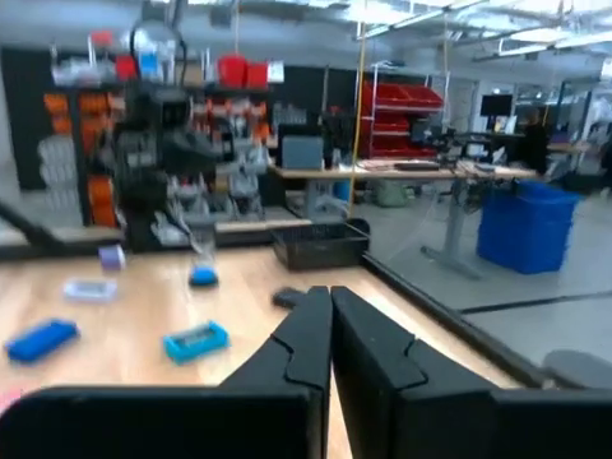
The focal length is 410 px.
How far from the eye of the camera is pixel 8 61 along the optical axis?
3.223 meters

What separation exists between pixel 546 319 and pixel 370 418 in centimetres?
277.2

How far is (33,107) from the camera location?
131.23 inches

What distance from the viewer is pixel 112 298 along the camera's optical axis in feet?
1.798

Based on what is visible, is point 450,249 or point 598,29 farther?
point 598,29

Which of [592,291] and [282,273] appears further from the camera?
[592,291]

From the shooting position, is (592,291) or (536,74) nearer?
(592,291)

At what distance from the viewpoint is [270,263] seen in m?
0.709

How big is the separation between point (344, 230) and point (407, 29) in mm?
5126

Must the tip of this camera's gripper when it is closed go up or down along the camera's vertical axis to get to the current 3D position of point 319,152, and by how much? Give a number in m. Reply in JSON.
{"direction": "up", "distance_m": 0.457}

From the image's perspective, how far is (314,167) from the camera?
7.793 feet

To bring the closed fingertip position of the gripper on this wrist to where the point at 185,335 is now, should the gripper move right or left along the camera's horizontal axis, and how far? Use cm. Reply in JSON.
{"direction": "left", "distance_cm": 13.7}

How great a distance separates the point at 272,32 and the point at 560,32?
134.46 inches

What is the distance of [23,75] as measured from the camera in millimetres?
3266

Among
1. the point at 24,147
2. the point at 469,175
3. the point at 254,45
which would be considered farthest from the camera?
the point at 254,45

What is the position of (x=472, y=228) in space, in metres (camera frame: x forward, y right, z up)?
(3.809, 1.501, 0.005)

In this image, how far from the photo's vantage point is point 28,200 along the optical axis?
339.6cm

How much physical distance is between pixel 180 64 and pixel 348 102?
329.5 centimetres

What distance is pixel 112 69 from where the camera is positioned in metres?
2.353

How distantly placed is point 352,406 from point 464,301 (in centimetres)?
274.8

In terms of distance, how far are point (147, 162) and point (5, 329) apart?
261 mm

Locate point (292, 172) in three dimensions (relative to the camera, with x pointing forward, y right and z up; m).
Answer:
(2.342, -0.078, 0.319)

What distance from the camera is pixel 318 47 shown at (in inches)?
192.29

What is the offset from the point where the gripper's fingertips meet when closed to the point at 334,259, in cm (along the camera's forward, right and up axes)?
(57.3, 4.1, -3.0)

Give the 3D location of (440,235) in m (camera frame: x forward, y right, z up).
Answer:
(3.940, 1.257, -0.055)

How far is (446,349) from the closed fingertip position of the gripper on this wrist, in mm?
409

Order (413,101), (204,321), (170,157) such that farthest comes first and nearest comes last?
(413,101) → (170,157) → (204,321)
